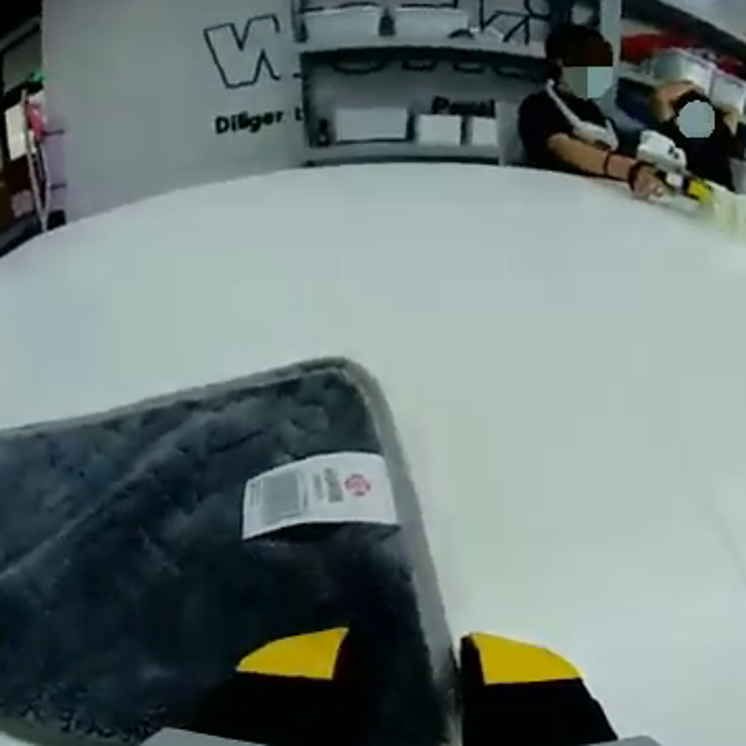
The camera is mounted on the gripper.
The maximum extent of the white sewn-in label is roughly 5.0 cm.
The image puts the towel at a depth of 12.7 cm.
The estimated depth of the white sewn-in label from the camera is 14.0 cm.
